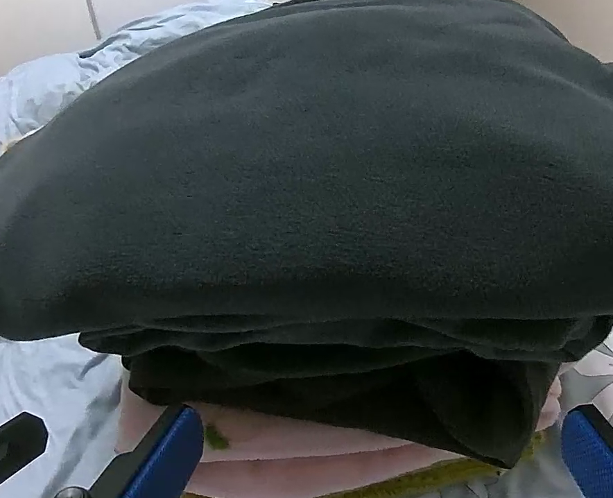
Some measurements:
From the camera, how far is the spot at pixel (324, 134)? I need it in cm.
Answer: Maybe 10.8 cm.
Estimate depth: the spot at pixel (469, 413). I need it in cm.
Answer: Its depth is about 14.7 cm.
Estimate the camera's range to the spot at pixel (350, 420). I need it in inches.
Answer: Depth: 6.3 in.
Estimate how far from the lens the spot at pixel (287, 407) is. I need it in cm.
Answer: 16.5 cm from the camera.
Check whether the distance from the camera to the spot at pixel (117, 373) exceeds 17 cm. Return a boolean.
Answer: True
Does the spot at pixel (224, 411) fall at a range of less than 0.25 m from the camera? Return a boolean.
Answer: True
